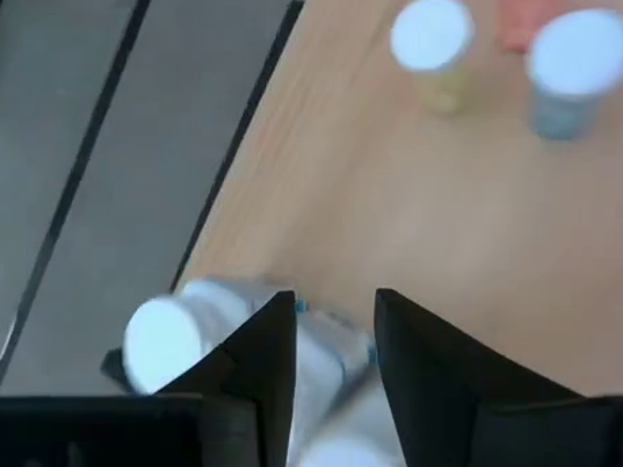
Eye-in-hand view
farther from camera (pixel 319,315 vs the white bottles at 166,341): pixel 319,315
direct distance the white bottles at 166,341–pixel 478,34: 7.4 inches
pixel 25,361 depth: 69.3 inches
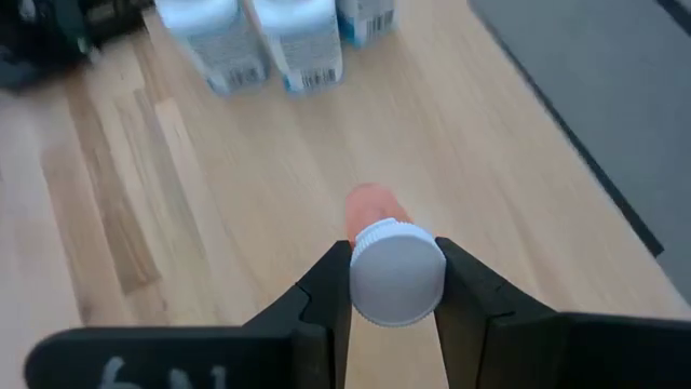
farther from camera (pixel 628,204 vs the white cap at 394,269): pixel 628,204
direct distance pixel 631,198–the white cap at 394,269: 54.0 inches
pixel 650,132 depth: 46.7 inches
